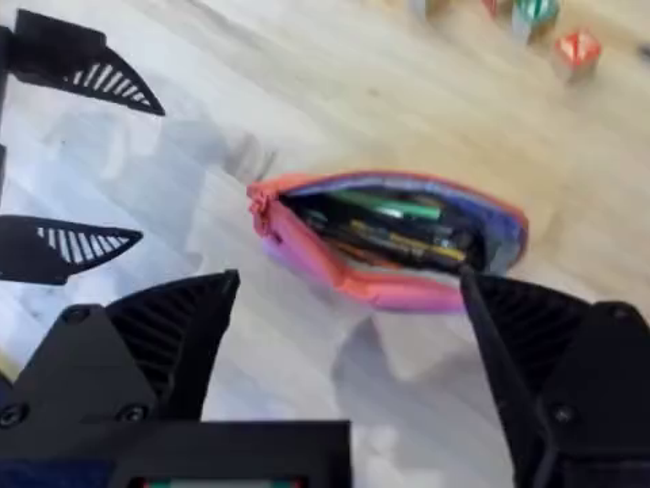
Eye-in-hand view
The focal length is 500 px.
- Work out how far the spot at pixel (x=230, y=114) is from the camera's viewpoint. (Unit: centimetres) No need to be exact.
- ~51cm
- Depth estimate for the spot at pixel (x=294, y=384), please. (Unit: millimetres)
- ~435mm
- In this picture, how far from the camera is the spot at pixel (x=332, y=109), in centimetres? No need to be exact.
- ~49cm
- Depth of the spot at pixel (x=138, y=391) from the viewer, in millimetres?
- ~120mm
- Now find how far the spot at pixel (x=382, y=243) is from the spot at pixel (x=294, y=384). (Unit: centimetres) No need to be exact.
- ~15cm
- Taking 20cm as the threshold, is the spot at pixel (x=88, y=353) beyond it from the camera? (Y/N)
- N
